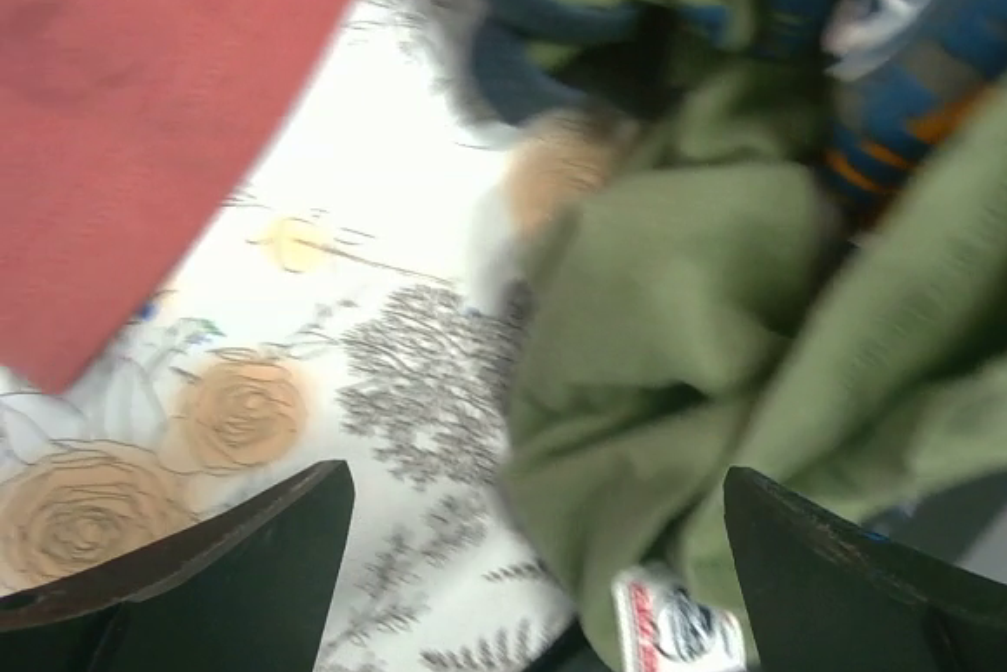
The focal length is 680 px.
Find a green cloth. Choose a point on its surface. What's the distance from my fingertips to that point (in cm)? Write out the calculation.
Where the fingertips would meet: at (535, 483), depth ≈ 14.9 cm
Green cloth: at (684, 358), depth ≈ 15.3 cm
Forward = object depth − fingertip depth = 15.3 − 14.9 = 0.4 cm
Right of the fingertips ≈ 3.3 cm
Down from the fingertips ≈ -2.7 cm
Total distance = √(forward² + right² + down²) = √(0.4² + 3.3² + (-2.7)²) = 4.3 cm
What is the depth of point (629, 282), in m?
0.15
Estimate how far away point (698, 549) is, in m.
0.17
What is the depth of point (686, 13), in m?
0.14
